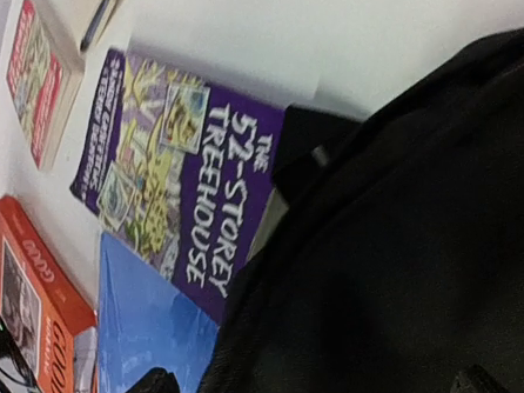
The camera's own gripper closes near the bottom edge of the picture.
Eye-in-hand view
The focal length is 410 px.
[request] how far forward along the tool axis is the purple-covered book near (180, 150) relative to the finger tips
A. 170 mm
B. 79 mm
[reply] A.
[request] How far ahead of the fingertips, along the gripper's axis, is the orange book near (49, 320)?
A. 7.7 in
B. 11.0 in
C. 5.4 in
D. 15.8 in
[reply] A.
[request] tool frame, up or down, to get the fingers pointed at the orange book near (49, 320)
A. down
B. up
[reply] A.
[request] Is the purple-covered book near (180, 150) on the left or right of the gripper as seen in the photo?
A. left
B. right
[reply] A.
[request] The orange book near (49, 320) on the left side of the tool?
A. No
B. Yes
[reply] B.
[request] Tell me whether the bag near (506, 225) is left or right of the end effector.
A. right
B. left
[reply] A.
